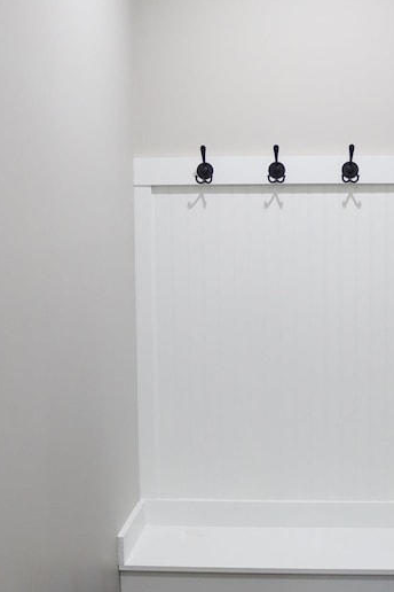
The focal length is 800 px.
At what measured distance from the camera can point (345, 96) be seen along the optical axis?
259 centimetres

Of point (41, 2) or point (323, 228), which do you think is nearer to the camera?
point (41, 2)

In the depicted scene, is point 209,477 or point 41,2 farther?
point 209,477

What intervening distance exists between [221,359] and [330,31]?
1117mm

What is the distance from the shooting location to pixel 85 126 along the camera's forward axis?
2.08 metres

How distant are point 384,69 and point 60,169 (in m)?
1.23

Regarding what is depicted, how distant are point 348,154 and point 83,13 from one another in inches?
38.1

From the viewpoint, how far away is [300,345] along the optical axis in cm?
265

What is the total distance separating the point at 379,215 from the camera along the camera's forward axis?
260cm

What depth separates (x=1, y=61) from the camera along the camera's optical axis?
1520mm

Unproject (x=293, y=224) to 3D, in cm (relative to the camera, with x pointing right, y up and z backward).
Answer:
(32, 23, -263)

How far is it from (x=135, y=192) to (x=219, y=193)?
0.27 meters

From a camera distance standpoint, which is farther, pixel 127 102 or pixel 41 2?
pixel 127 102

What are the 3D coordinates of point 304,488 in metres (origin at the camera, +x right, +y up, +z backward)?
(0.36, -0.65, -2.67)

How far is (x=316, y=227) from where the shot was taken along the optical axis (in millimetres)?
2625

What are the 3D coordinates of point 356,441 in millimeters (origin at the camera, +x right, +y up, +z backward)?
(533, -484, -2638)

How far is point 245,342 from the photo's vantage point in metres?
2.67

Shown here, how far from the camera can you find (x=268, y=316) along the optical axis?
2659 millimetres

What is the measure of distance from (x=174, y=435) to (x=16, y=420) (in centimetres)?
120

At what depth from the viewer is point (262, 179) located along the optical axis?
2616mm

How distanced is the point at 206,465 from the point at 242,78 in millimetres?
1280
